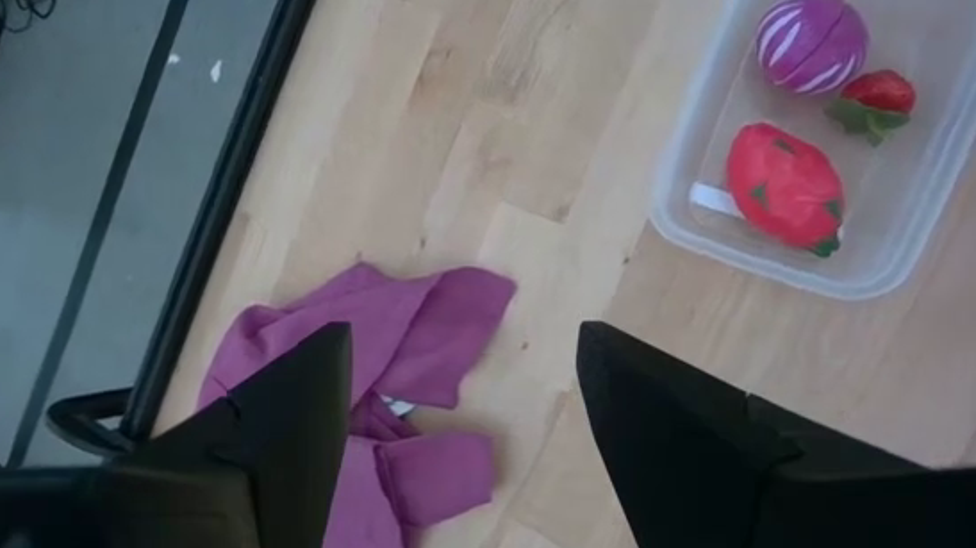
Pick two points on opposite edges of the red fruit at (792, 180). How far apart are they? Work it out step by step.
Actual size ≈ 4.9 cm
Edges: (767, 232), (811, 144)
Apparent size = √((811 - 767)² + (232 - 144)²) = 98 px
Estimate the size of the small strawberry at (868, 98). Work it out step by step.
Actual size ≈ 3.4 cm
Edges: (852, 82), (898, 128)
Apparent size = √((898 - 852)² + (128 - 82)²) = 65 px
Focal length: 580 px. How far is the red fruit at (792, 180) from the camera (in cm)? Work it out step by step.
Depth = focal length × actual size / apparent size = 580 × 4.9 / 98 = 29.0 cm
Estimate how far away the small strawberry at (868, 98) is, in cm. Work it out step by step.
Depth = focal length × actual size / apparent size = 580 × 3.4 / 65 = 30.3 cm
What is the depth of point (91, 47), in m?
1.805
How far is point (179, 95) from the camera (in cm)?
164.2
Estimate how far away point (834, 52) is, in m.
0.293
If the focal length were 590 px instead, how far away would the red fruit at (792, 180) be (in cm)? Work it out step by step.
Depth = focal length × actual size / apparent size = 590 × 4.9 / 98 = 29.5 cm
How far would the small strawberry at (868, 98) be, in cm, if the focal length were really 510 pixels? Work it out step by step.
Depth = focal length × actual size / apparent size = 510 × 3.4 / 65 = 26.7 cm
